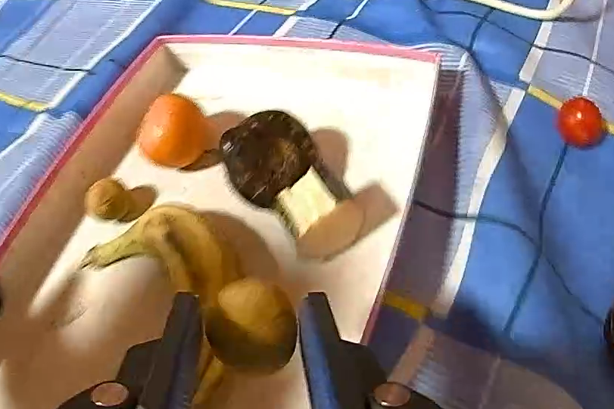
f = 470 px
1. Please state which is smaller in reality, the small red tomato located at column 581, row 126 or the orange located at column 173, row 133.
the small red tomato
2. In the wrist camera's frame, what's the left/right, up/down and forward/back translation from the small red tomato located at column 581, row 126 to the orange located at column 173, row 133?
left by 8.1 inches, down by 0.1 inches, forward by 1.8 inches
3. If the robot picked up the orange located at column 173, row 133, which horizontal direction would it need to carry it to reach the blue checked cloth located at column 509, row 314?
right
